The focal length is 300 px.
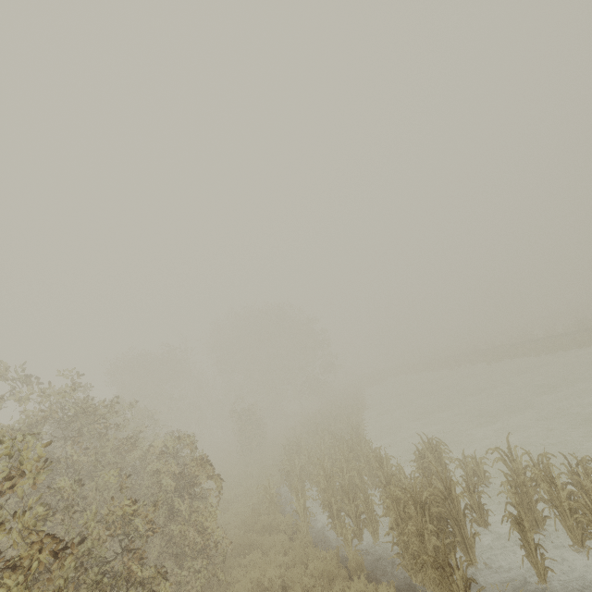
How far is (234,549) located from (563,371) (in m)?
25.4

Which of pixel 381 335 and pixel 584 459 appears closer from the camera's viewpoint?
pixel 584 459

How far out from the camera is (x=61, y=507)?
7371 millimetres

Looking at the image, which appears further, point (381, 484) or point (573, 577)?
point (381, 484)

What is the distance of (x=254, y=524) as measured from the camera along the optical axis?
10852 mm

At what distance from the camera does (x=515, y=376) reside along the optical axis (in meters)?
25.3

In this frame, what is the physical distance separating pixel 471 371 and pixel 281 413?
884 inches

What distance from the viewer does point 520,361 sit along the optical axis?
3028cm

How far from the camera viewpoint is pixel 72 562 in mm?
3381

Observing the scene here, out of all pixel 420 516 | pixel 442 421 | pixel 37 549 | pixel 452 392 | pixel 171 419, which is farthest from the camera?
pixel 171 419

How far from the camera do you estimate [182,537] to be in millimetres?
7406

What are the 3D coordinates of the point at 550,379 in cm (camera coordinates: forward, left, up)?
(2091, -1800, -591)

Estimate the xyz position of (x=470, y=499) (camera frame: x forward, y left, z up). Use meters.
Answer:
(7.78, -4.58, -5.36)

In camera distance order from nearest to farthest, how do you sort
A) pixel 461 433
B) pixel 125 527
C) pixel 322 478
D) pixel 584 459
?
pixel 125 527, pixel 584 459, pixel 322 478, pixel 461 433

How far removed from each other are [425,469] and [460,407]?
519 inches

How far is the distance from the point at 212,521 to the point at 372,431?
635 inches

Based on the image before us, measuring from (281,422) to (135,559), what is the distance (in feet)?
94.1

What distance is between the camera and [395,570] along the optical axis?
713 cm

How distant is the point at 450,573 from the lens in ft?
16.3
